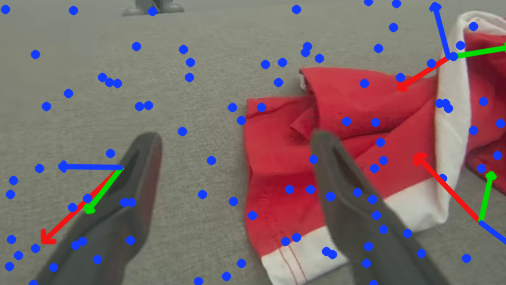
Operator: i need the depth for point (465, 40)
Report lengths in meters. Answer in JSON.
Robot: {"value_m": 0.246}
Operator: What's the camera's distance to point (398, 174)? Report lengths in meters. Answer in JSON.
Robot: {"value_m": 0.226}
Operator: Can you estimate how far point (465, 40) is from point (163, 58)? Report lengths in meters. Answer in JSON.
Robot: {"value_m": 0.238}
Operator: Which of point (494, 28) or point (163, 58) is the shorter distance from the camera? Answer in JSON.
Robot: {"value": "point (494, 28)"}
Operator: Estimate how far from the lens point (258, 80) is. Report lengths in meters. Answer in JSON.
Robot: {"value_m": 0.320}
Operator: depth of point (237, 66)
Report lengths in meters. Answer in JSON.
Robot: {"value_m": 0.332}
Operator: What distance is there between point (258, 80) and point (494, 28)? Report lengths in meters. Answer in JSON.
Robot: {"value_m": 0.175}
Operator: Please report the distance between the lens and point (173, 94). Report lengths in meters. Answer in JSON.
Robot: {"value_m": 0.291}
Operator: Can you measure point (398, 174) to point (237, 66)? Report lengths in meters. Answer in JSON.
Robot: {"value_m": 0.170}
